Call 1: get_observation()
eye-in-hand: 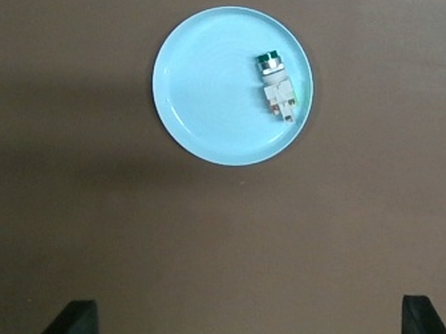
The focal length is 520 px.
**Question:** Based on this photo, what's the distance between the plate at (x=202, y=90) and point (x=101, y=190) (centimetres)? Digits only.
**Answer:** 18.5

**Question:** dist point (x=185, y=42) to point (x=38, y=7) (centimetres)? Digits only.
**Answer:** 17.7

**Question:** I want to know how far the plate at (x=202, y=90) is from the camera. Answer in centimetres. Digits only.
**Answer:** 60.4

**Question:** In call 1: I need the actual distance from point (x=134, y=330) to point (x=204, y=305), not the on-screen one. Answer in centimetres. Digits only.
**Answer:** 10.5

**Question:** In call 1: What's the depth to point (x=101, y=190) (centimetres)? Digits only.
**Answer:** 67.1

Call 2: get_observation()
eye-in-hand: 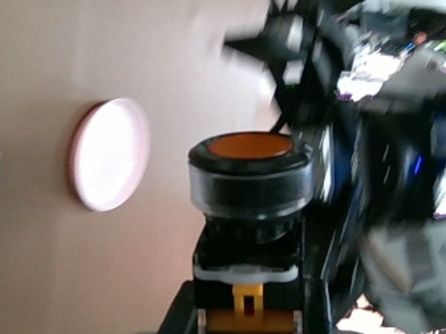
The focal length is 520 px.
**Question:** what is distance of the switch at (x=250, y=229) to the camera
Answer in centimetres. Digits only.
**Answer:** 14.8

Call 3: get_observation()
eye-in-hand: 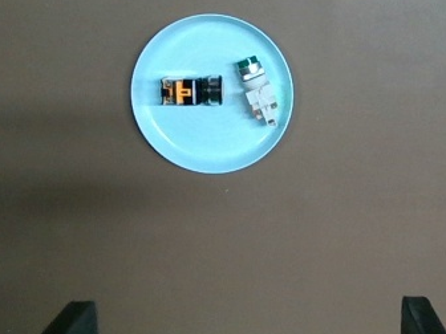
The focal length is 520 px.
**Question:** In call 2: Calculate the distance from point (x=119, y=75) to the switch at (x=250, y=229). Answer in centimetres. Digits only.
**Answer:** 77.1

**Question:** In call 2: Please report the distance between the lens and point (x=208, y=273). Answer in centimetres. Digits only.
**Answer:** 15.6

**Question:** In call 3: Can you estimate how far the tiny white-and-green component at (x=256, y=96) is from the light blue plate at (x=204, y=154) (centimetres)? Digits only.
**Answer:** 10.2

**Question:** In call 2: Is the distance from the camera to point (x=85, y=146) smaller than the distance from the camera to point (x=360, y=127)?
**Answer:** no

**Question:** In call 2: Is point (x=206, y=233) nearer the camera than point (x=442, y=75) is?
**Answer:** yes

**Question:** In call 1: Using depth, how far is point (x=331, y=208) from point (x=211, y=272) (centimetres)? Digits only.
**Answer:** 17.6

